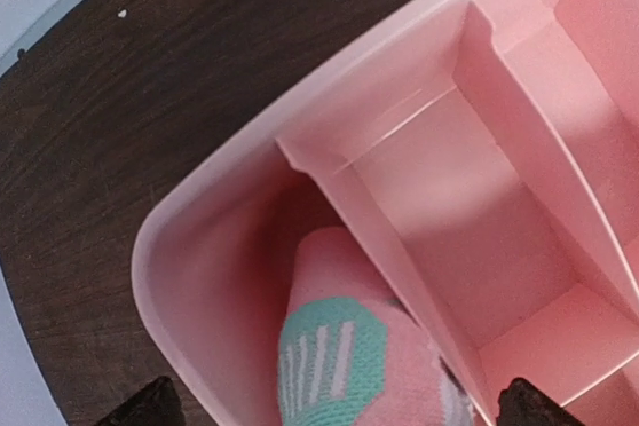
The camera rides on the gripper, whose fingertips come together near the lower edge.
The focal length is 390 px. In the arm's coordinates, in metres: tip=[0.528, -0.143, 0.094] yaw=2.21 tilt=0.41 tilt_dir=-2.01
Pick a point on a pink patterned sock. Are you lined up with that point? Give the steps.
Pink patterned sock: pixel (368, 400)
Spot straight below the gripper: (340, 406)
Offset right in the image ≈ 0.009 m
Offset up in the image ≈ 0.011 m
Image right, in the arm's axes = (cos(yaw), sin(yaw)) = (cos(2.21), sin(2.21)) = (-0.597, 0.803)
Image up, in the arm's axes = (-sin(yaw), cos(yaw)) = (-0.803, -0.597)
Move = offset right * image right + offset up * image up = 0.009 * (-0.597, 0.803) + 0.011 * (-0.803, -0.597) = (-0.014, 0.001) m
Target = tip + move = (0.528, -0.143) + (-0.014, 0.001) = (0.514, -0.142) m
Distance to move = sqrt((-0.014)^2 + 0.001^2) = 0.014 m
Lined up (within 0.02 m)? 0.014 < 0.02, so yes
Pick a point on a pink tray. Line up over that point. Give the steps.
Pink tray: pixel (439, 131)
Spot straight below the gripper: (340, 406)
Offset right in the image ≈ 0.027 m
Offset up in the image ≈ 0.081 m
Image right, in the arm's axes = (cos(yaw), sin(yaw)) = (cos(2.21), sin(2.21)) = (-0.597, 0.803)
Image up, in the arm's axes = (-sin(yaw), cos(yaw)) = (-0.803, -0.597)
Move = offset right * image right + offset up * image up = 0.027 * (-0.597, 0.803) + 0.081 * (-0.803, -0.597) = (-0.081, -0.027) m
Target = tip + move = (0.528, -0.143) + (-0.081, -0.027) = (0.447, -0.170) m
Distance to move = sqrt((-0.081)^2 + (-0.027)^2) = 0.085 m
Lined up before the move (within 0.02 m)? 0.085 >= 0.02, so no
